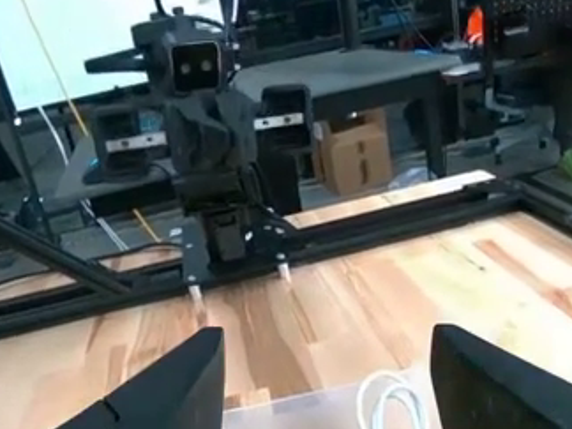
I'm checking: the surface at [216, 297] further than 45 inches from the camera?
(A) Yes (B) No
(B) No
How much distance separates the camera from the surface at [327, 188]?
(A) 138.9 inches (B) 87.8 inches
(A) 138.9 inches
I'm checking: the surface at [202, 198] further than 10 inches from the camera?
(A) No (B) Yes
(B) Yes
